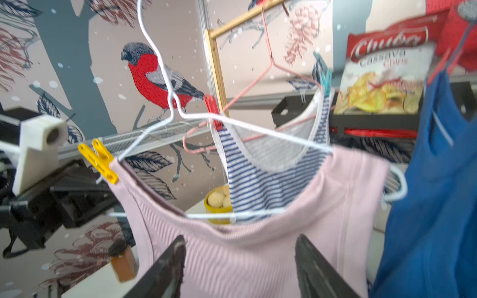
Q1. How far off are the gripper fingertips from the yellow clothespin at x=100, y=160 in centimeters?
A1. ~20 centimeters

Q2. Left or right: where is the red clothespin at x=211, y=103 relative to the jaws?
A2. left

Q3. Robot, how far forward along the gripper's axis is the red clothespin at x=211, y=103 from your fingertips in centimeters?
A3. ~21 centimeters

